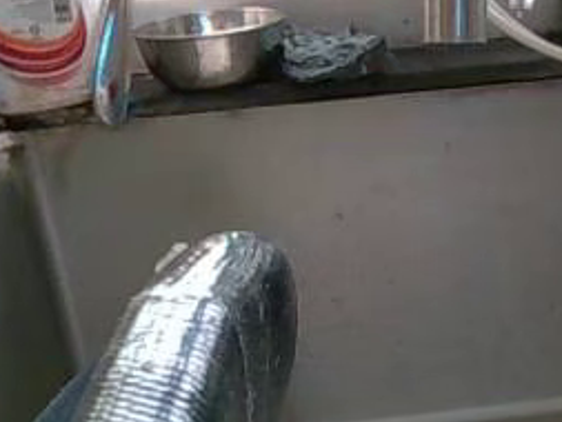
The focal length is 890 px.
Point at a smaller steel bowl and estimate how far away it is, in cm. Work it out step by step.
Location: (216, 47)
Endpoints: (143, 56), (269, 44)
Apparent size = sqrt((269 - 143)^2 + (56 - 44)^2) = 127 px
Real size ≈ 6.8 cm
Distance = focal length * real size / apparent size = 890 * 6.8 / 127 = 47.7 cm
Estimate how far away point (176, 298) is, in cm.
7.6
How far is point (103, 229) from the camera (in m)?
0.50
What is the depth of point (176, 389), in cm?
6.4
